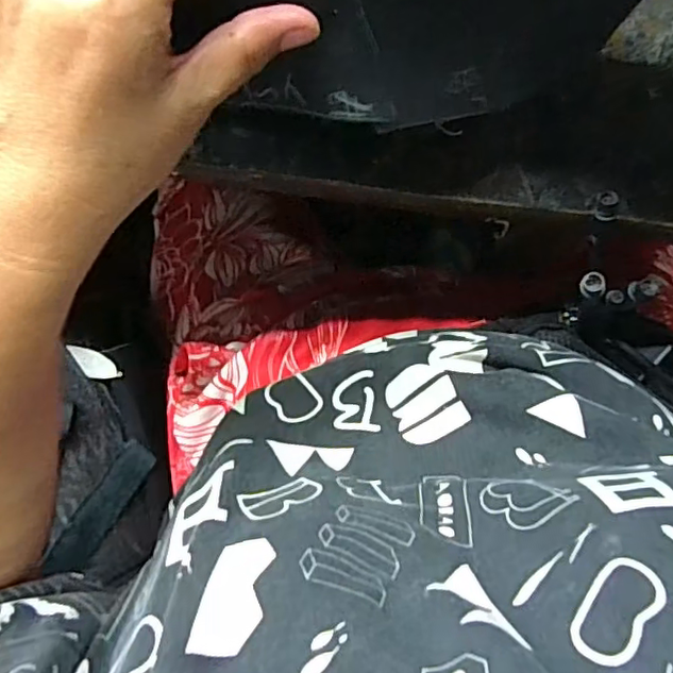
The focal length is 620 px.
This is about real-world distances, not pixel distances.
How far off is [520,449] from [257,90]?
0.666ft

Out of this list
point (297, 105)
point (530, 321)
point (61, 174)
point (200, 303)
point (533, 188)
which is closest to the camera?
point (61, 174)

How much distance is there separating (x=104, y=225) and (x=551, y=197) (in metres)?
0.211

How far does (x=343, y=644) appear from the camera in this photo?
0.207m

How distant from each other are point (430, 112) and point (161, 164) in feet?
0.361

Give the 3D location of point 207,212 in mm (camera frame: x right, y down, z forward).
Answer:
(-105, -105, 509)

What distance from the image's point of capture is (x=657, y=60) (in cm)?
29.6

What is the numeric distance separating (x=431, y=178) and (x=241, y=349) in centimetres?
20.3

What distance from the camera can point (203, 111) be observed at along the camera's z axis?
209 millimetres

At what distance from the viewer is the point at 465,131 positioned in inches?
11.63

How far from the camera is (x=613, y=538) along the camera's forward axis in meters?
0.220

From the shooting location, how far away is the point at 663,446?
29.2cm

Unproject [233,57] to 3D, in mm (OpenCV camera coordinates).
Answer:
(-34, -94, 201)

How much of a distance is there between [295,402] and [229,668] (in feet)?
0.482

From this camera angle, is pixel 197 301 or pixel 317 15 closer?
pixel 317 15

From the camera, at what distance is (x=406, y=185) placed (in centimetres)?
29.9

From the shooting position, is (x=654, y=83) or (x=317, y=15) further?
(x=654, y=83)

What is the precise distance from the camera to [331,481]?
28.4cm

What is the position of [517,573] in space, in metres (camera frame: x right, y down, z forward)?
(0.067, 0.085, 0.232)

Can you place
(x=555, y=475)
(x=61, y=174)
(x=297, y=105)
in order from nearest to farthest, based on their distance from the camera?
(x=61, y=174)
(x=297, y=105)
(x=555, y=475)

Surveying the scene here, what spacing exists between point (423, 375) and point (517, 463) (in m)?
0.062

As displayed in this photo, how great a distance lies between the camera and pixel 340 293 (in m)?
0.473

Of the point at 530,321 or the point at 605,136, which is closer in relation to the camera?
the point at 605,136
